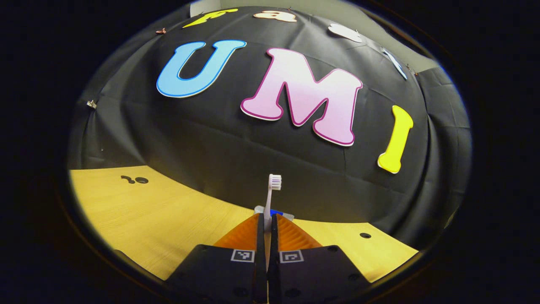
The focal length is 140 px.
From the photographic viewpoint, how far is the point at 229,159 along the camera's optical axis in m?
0.373

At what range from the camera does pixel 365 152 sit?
1.171 feet

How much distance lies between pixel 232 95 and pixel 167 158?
329mm

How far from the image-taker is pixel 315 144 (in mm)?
361

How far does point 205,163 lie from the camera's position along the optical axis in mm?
379

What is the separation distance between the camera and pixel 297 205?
15.58 inches

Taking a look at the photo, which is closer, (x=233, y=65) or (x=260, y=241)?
(x=260, y=241)

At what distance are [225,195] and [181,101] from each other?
1.230ft

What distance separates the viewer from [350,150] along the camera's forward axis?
0.368m

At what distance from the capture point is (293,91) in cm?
33.6

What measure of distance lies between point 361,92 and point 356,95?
35 mm

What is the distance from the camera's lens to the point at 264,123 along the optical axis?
1.154ft

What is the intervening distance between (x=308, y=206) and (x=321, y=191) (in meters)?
0.071

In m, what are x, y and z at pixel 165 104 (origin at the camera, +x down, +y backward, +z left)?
(-0.203, -0.333, 0.360)

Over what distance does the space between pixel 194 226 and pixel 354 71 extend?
72.9 centimetres

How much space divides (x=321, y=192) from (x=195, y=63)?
65.4cm

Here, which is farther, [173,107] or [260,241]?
[173,107]

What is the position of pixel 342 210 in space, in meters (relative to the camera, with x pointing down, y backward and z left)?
(0.218, -0.396, -0.260)

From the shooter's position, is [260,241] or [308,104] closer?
[260,241]

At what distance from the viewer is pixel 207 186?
40.1cm

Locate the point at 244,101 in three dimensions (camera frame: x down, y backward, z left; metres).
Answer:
(-0.170, -0.339, 0.070)
